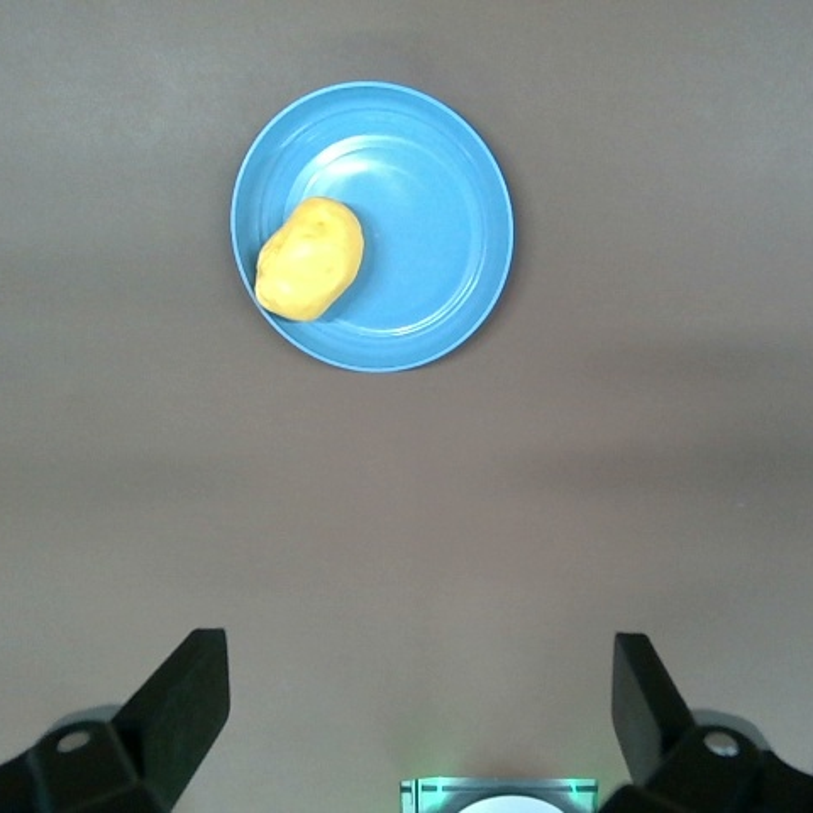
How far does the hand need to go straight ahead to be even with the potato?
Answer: 0.298 m
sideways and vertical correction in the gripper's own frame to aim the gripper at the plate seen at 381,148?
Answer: 0.049 m to the left; 0.209 m up
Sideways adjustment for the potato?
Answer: 0.095 m to the left
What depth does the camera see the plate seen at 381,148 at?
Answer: 0.465 m
